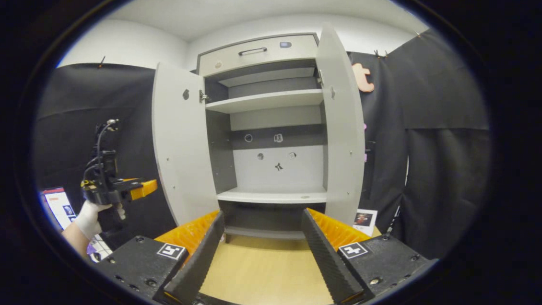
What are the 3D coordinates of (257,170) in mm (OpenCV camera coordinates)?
(-87, 128, 980)

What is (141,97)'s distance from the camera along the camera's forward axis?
860 mm

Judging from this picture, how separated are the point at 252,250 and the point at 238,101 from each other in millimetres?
881

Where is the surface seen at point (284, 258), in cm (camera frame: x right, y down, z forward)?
(8.6, 64.1, 63.9)

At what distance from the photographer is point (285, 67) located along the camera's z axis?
0.562m

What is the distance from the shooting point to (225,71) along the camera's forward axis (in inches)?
21.26

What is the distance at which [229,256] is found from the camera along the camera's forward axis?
652 mm

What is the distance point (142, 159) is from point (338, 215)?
4.370 feet

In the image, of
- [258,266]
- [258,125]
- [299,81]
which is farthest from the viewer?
[258,125]

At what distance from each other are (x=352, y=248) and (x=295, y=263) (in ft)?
2.582

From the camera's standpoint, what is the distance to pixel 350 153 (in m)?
0.292

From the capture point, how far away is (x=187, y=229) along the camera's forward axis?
9.6 centimetres

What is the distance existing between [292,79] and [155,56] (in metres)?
1.773

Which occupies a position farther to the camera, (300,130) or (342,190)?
(300,130)

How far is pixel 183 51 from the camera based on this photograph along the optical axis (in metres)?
1.338

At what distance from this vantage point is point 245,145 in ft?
3.142

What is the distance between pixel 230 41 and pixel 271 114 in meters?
1.338

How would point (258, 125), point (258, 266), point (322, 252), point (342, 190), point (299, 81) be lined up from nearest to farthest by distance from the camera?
point (322, 252) → point (342, 190) → point (258, 266) → point (299, 81) → point (258, 125)

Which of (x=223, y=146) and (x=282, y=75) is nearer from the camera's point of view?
(x=282, y=75)

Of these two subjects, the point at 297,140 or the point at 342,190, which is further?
the point at 297,140

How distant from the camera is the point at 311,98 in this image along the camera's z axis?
0.563 meters

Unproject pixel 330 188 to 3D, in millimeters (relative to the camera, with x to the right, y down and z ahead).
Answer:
(217, 147, 513)

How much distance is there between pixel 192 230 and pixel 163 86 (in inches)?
19.29
